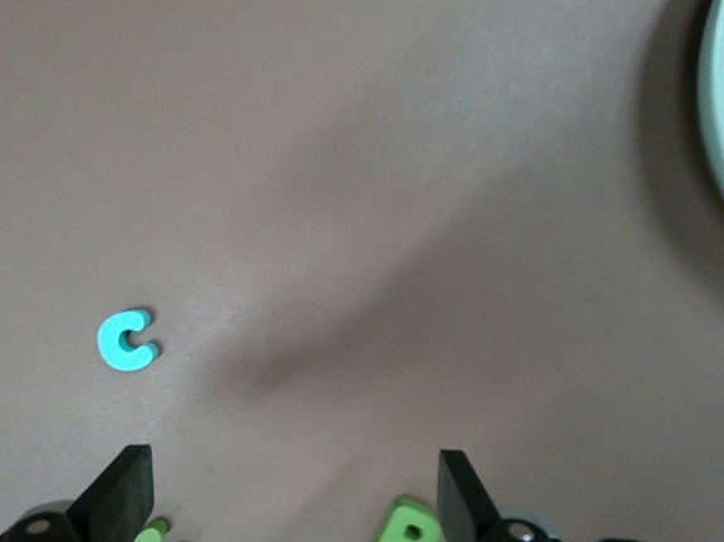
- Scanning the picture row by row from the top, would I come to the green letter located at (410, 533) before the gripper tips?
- no
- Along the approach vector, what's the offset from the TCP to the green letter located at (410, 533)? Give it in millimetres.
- approximately 40 mm
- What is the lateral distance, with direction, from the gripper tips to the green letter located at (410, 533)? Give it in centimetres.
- 4.7 cm right
